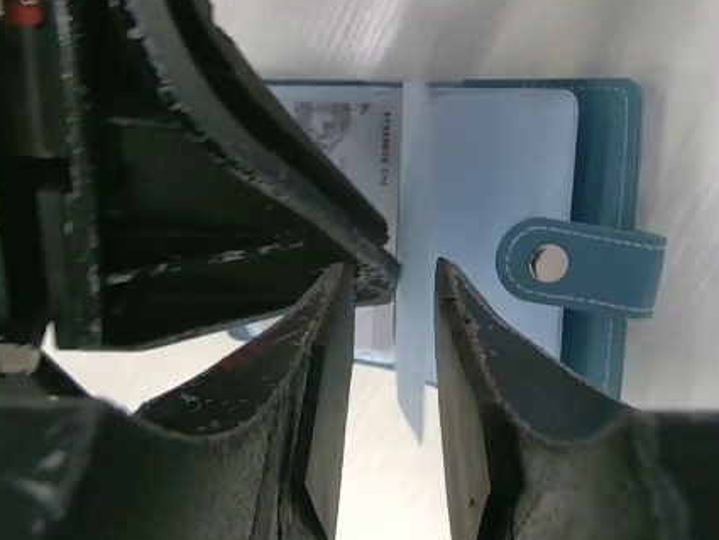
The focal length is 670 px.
Prompt: I need the width of the snap strap. Report lengths in inches. Round it.
Response: Roughly 1 in.

Prompt: Looking at this photo, what's the depth of the snap strap (inches)? Round it.
Response: Roughly 7 in.

